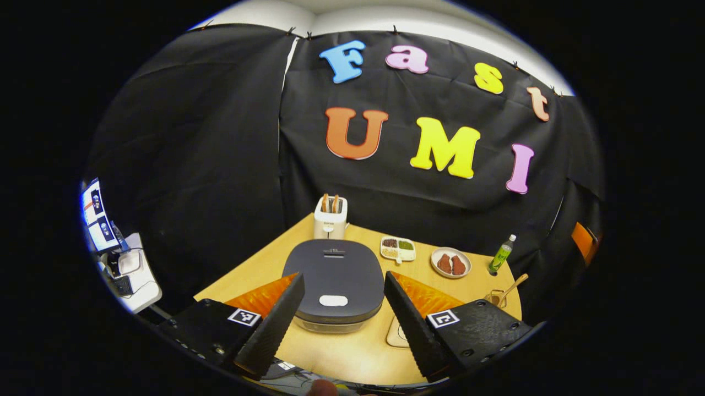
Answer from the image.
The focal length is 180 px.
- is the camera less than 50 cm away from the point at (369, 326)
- Yes.
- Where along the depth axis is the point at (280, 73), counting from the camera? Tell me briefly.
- I'd estimate 69.4 cm.
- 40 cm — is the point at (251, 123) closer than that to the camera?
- No.
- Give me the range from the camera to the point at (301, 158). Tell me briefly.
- 91.3 cm from the camera.
